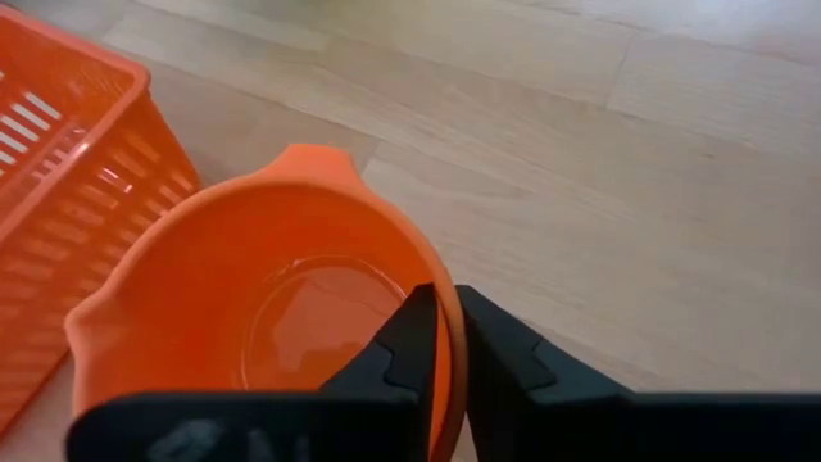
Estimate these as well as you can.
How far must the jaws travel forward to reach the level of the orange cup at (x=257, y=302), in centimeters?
1.4 cm
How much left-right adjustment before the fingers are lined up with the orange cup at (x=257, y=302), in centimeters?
left by 5.7 cm
